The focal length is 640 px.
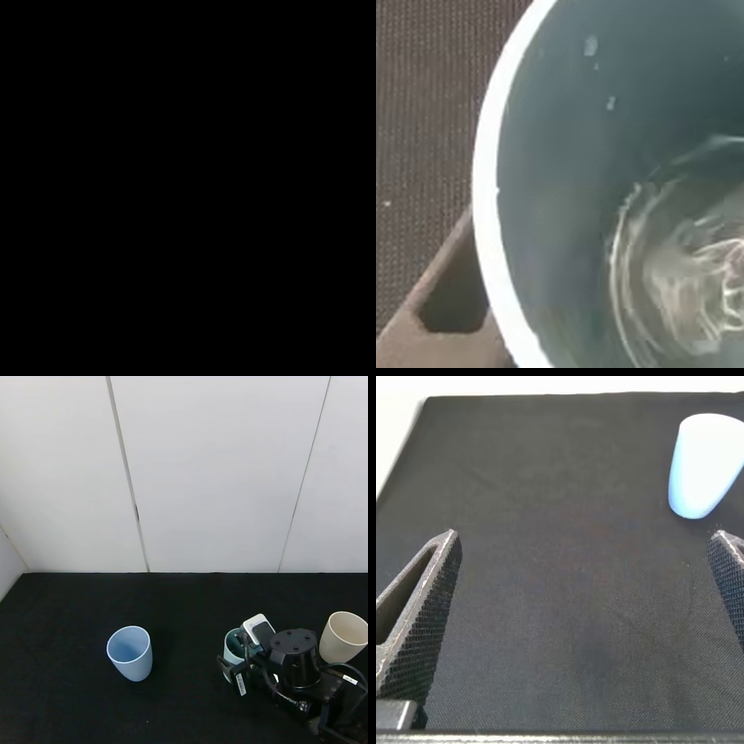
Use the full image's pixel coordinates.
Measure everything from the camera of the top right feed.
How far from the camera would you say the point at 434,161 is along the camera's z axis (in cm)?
18.9

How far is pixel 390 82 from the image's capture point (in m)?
0.199

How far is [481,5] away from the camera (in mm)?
200

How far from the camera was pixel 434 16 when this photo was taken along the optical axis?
20.2 cm

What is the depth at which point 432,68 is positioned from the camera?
0.198 m

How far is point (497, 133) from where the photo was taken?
0.356ft

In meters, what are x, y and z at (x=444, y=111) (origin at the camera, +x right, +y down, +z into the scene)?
(-0.031, -0.020, 0.193)

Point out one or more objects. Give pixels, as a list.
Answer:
- cup (586, 99)

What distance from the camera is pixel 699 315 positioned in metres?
0.161

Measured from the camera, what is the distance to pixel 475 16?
0.653ft
